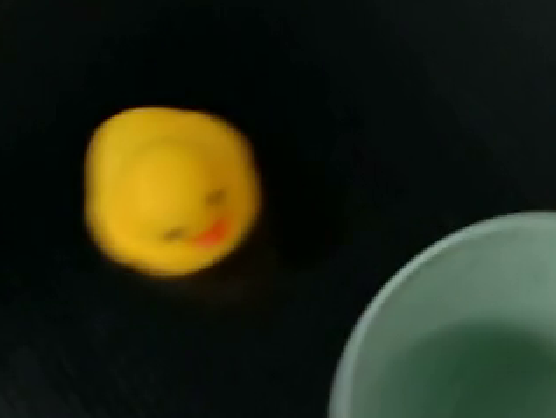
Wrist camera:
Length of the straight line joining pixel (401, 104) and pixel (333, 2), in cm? My estimate is 4.4 cm.
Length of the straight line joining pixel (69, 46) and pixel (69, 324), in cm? My estimate is 9.8 cm.
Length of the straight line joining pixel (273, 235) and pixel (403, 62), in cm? My estimate is 7.1 cm.
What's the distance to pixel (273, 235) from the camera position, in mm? I'd say 333 mm.
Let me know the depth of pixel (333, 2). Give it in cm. Its depth is about 35.6 cm.
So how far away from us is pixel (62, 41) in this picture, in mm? 370 mm, roughly.
